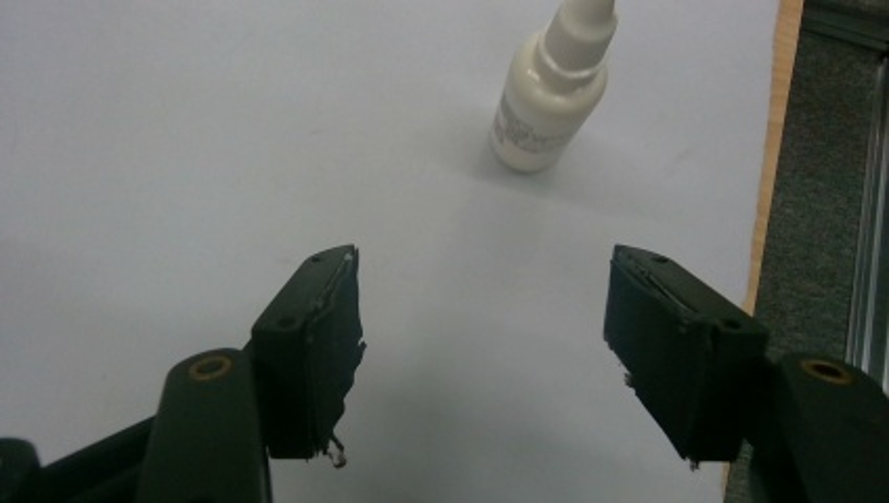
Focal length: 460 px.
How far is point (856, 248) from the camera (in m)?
0.88
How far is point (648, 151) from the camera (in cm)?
19.1
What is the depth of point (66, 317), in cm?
16.8
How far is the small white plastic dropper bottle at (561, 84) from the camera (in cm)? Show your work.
Real size ≈ 2.9 cm
Endpoints: (511, 67), (600, 97)
Size in the image = √((600 - 511)² + (97 - 67)²) = 94 px
Depth = focal length × real size / size in the image = 460 × 2.9 / 94 = 14.2 cm
